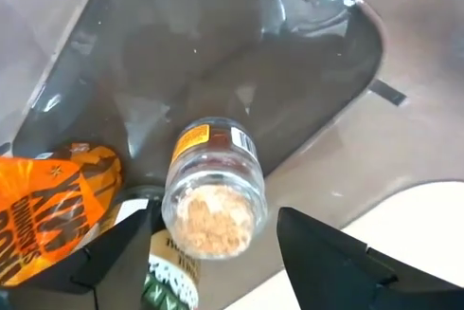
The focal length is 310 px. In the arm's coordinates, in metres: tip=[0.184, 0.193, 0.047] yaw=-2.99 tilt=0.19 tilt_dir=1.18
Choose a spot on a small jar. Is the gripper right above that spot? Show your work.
Small jar: at (215, 187)
Spot straight below the gripper: (218, 147)
Gap right in the image ≈ -0.002 m
Gap up in the image ≈ 0.016 m, after correcting for the viewing angle (in raw pixels, the point is below the landing spot)
Image right, in the arm's axes = (cos(yaw), sin(yaw)) = (cos(-2.99), sin(-2.99)) = (-0.989, -0.151)
Image up, in the arm's axes = (-sin(yaw), cos(yaw)) = (0.151, -0.989)
Move = gap right × image right + gap up × image up = -0.002 × (-0.989, -0.151) + 0.016 × (0.151, -0.989) = (0.004, -0.016) m
Target = tip + move = (0.184, 0.193) + (0.004, -0.016) = (0.188, 0.177) m
Distance to move = √(0.004² + (-0.016)²) = 0.016 m
Lined up (within 0.02 m)? 0.016 < 0.02, so yes
